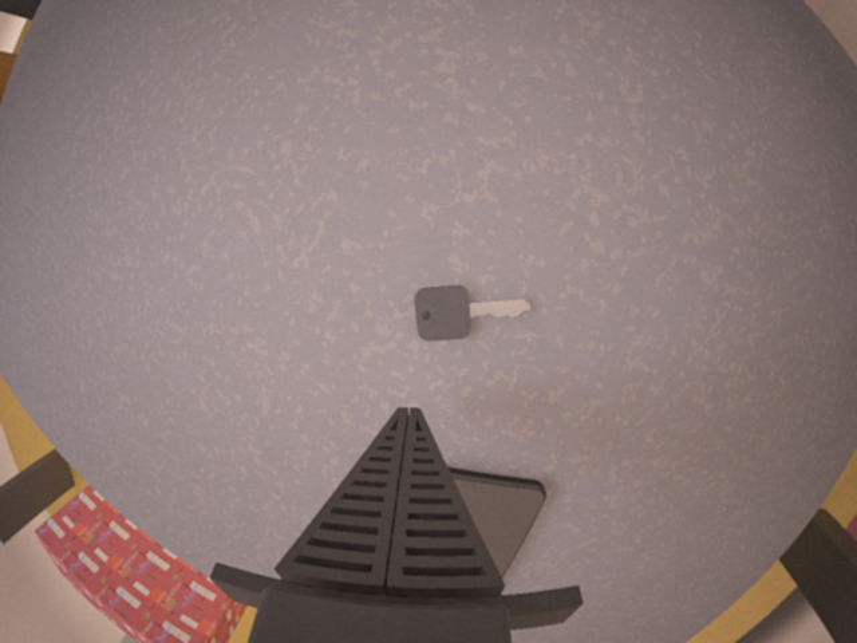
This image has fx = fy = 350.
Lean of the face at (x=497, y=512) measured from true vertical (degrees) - 90°
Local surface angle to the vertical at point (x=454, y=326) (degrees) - 90°
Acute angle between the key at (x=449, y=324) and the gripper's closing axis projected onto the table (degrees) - 6°
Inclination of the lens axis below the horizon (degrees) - 75°
